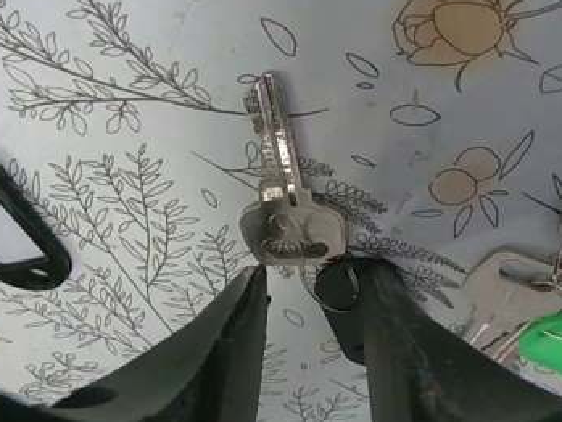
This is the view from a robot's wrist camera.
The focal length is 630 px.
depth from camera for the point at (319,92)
12.2 cm
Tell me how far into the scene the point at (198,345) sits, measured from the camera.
9.4 cm
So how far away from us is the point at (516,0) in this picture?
10.5 cm
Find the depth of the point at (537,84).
11.5 cm
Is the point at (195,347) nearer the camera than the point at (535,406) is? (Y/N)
N
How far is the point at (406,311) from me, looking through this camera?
10.9 cm
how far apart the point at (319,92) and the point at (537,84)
4.1 cm
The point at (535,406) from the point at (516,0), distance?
7.1 cm
